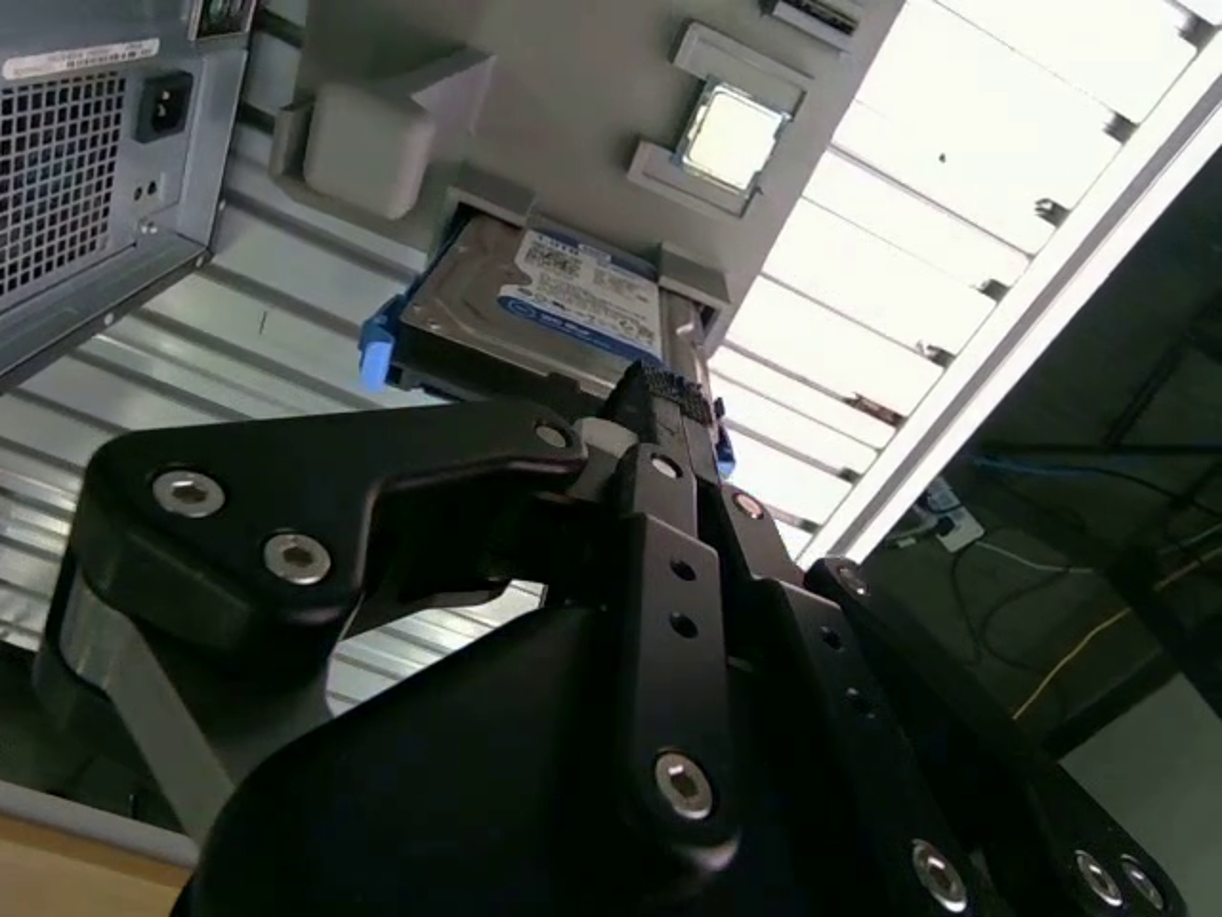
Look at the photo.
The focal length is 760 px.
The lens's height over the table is 35.6 cm.
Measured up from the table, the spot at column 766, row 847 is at 31.6 cm.
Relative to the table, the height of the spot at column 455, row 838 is 32.3 cm.
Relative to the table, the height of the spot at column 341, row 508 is 29.3 cm.
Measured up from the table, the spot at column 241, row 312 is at 0.0 cm.
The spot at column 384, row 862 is 32.6 cm above the table.
